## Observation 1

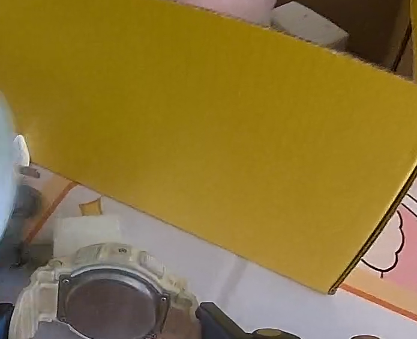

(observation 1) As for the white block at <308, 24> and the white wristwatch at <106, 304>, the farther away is the white block.
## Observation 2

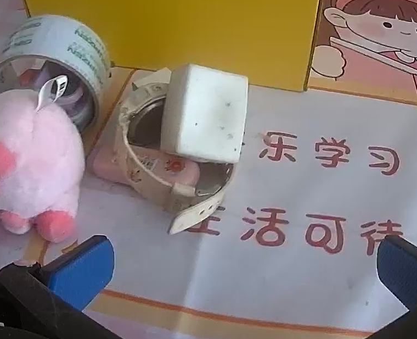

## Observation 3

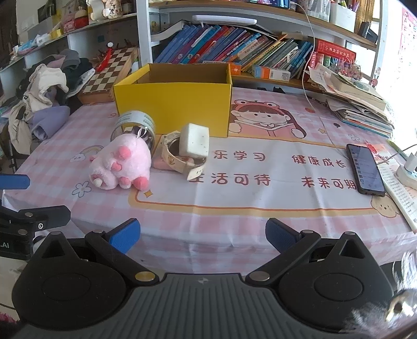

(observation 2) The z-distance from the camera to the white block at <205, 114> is two hundred thirty millimetres.
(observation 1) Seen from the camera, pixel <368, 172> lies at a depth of one hundred forty-one millimetres.
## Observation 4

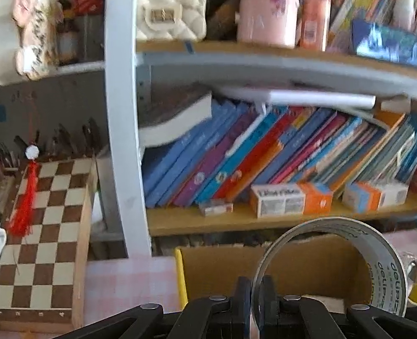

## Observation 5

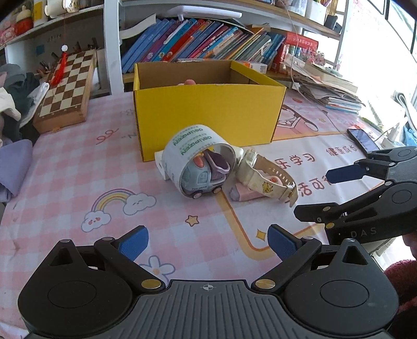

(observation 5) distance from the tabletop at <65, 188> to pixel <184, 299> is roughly two hundred eighty-seven millimetres
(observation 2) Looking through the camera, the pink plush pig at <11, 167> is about one hundred ninety millimetres away.
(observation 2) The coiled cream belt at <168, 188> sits two hundred twenty-four millimetres from the camera.
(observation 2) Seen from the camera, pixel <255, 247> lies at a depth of two hundred thirty-two millimetres.
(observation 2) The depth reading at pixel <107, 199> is two hundred fifty-six millimetres.
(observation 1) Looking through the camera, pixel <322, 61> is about one hundred twenty-one millimetres away.
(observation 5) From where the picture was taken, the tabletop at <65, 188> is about two hundred forty-one millimetres away.
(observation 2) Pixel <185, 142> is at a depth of two hundred twenty-four millimetres.
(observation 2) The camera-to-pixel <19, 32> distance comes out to two hundred forty millimetres.
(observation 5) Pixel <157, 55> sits five hundred forty-two millimetres from the camera.
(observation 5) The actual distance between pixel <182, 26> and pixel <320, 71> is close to five hundred seven millimetres.
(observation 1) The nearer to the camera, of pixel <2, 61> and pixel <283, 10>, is pixel <2, 61>.
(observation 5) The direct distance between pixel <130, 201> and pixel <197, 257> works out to one hundred fourteen millimetres.
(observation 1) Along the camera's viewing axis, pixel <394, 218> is two hundred thirty-six millimetres out.
